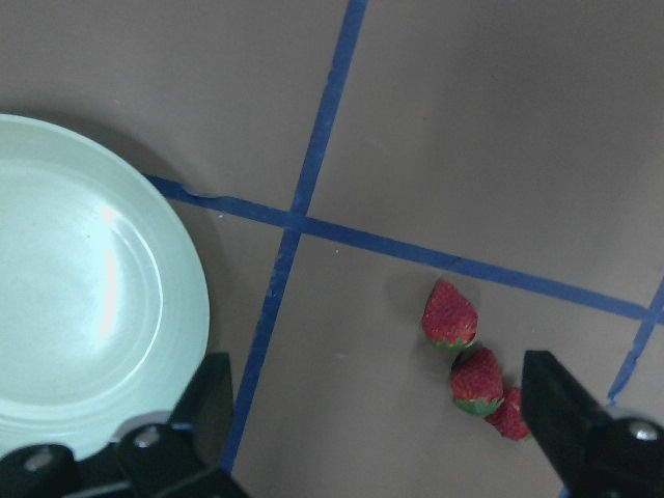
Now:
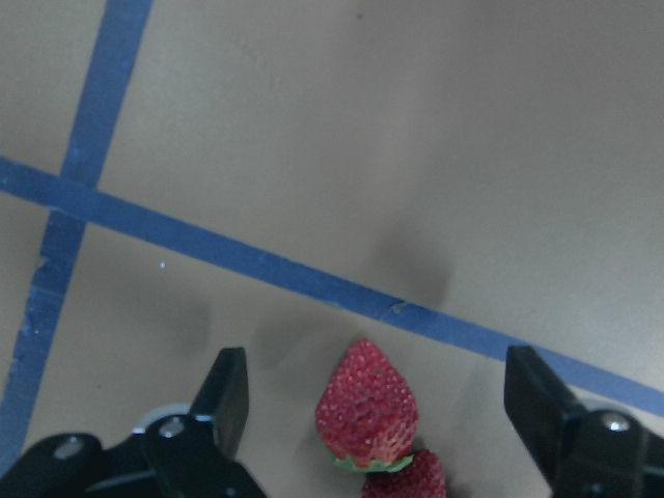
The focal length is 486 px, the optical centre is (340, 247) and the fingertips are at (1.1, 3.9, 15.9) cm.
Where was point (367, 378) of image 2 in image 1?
[448, 298]
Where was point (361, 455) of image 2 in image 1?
[450, 336]
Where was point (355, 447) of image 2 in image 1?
[447, 331]
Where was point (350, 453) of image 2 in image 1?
[444, 336]
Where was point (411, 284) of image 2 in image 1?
[464, 248]
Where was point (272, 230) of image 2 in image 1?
[390, 227]
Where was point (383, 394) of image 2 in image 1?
[457, 304]
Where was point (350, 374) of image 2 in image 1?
[438, 297]
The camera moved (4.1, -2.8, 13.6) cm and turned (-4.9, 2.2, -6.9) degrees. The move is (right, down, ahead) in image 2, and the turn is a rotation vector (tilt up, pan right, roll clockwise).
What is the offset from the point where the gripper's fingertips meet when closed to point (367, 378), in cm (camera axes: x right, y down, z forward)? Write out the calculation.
Same point in image 1: (448, 298)
Lens distortion: small
With the camera's turn undone = (448, 298) rotated by (4.9, -2.2, 6.9) degrees = (424, 267)
Shift in y = 267 − 378 = -111 px
Pixels from centre = 267 − 247 = 20 px
Depth = (focal length × move down − pixels from centre × move ahead) / shift = (486 × (-2.8) − 20 × 13.6) / (-111) = (-1360.8 − 272) / (-111) = -1632.8 / (-111) = 14.7 cm
Right of the camera = (x − centre x) × depth / focal length = (367 − 340) × 14.7 / 486 = 0.8 cm
Down from the camera = (y − centre y) × depth / focal length = (378 − 247) × 14.7 / 486 = 4.0 cm
Offset = (right, down, depth) − fingertips = (0.8, 4.0, 14.7) − (1.1, 3.9, 15.9) = (-0.3, 0.1, -1.2) cm
Would closing now pinch that exact spot? yes
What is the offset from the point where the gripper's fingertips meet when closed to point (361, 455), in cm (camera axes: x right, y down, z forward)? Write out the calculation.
Same point in image 1: (450, 336)
Lens distortion: small
With the camera's turn undone = (450, 336) rotated by (4.9, -2.2, 6.9) degrees = (421, 304)
Shift in y = 304 − 455 = -151 px
Pixels from centre = 304 − 247 = 57 px
Depth = (focal length × move down − pixels from centre × move ahead) / shift = (486 × (-2.8) − 57 × 13.6) / (-151) = (-1360.8 − 775.2) / (-151) = -2136 / (-151) = 14.1 cm
Right of the camera = (x − centre x) × depth / focal length = (361 − 340) × 14.1 / 486 = 0.6 cm
Down from the camera = (y − centre y) × depth / focal length = (455 − 247) × 14.1 / 486 = 6.0 cm
Offset = (right, down, depth) − fingertips = (0.6, 6.0, 14.1) − (1.1, 3.9, 15.9) = (-0.5, 2.1, -1.8) cm
Would closing now pinch that exact spot? no
